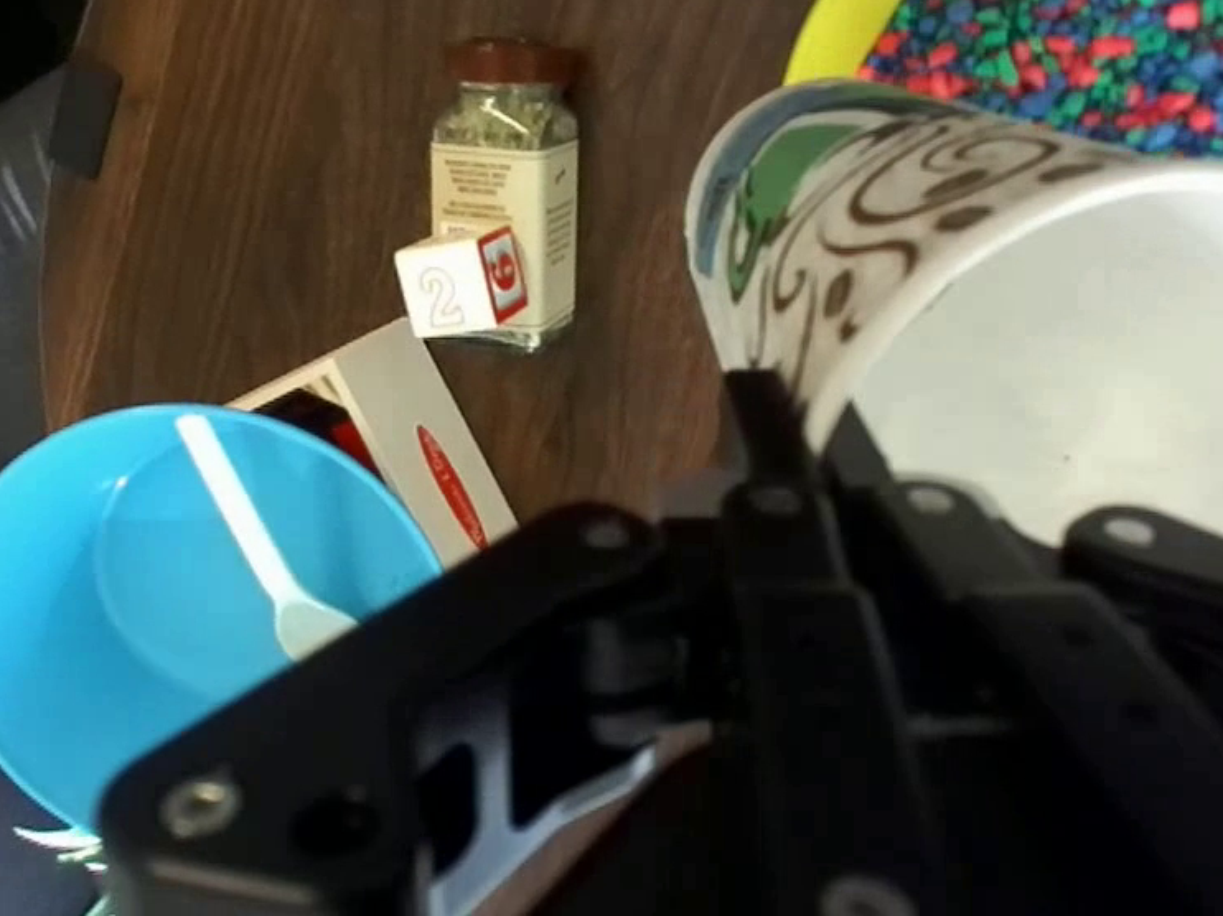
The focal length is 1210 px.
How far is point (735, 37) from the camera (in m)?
0.412
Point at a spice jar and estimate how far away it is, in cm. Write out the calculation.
Position in the image: (510, 127)
Edges: (431, 193), (575, 195)
Apparent size = √((575 − 431)² + (195 − 193)²) = 144 px
True size ≈ 5.0 cm
Distance from the camera = focal length × true size / apparent size = 1210 × 5.0 / 144 = 42.0 cm
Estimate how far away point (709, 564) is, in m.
0.122
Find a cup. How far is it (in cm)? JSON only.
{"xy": [1111, 325], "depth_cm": 20.4}
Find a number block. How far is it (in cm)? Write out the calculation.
Position in the image: (459, 271)
Edges: (403, 294), (520, 272)
Apparent size = √((520 − 403)² + (294 − 272)²) = 119 px
True size ≈ 3.9 cm
Distance from the camera = focal length × true size / apparent size = 1210 × 3.9 / 119 = 39.7 cm
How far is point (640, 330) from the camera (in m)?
0.451
